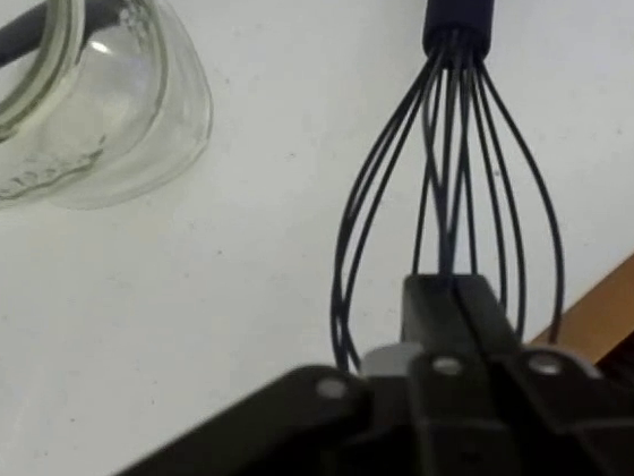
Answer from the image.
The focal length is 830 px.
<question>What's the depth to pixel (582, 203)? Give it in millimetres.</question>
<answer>about 354 mm</answer>
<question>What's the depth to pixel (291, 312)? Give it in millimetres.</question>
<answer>about 356 mm</answer>
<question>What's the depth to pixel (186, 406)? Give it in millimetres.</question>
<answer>about 357 mm</answer>
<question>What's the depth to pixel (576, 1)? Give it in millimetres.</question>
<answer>about 351 mm</answer>
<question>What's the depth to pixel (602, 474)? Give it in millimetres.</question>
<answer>about 96 mm</answer>
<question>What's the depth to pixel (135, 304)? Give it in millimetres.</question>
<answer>about 355 mm</answer>
